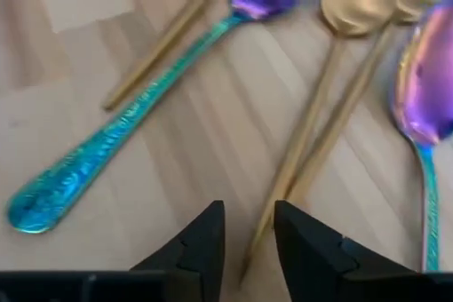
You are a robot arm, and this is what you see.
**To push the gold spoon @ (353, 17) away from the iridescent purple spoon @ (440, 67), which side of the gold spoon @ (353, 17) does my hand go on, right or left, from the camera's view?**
right

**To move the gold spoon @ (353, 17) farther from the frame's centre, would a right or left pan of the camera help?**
left

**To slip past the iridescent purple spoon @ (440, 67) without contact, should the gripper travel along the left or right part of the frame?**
left

